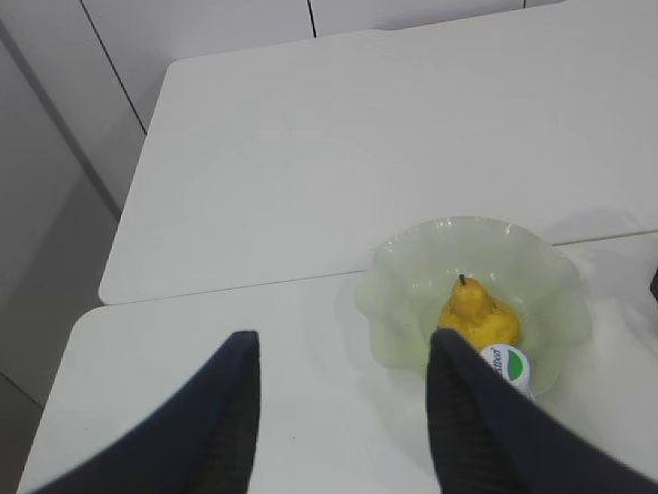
What's the depth to the plate near 421,275?
Roughly 605 mm
I want to know how far the surface at 378,190 is from the camera.
Roughly 735 mm
Estimate depth: the bottle cap near 507,364.
Roughly 341 mm
Say the depth of the pear near 469,311.
Roughly 496 mm
The surface at 147,96 — depth?
Roughly 1127 mm
Compare the surface at 60,130 with the surface at 434,195: which one is closer to the camera?
The surface at 434,195
